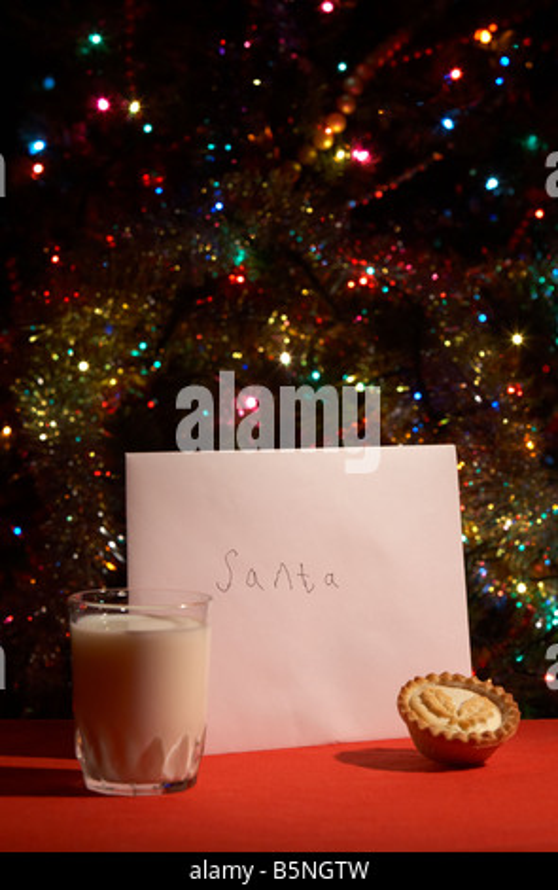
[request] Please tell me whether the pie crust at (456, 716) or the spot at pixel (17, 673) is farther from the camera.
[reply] the spot at pixel (17, 673)
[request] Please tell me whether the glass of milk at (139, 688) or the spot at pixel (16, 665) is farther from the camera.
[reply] the spot at pixel (16, 665)
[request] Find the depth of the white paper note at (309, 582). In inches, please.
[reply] approximately 33.7 inches
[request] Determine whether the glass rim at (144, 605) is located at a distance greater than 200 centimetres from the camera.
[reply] no
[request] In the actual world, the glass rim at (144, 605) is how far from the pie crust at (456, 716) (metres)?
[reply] approximately 0.167 metres
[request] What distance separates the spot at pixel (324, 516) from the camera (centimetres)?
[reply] approximately 86.4 centimetres
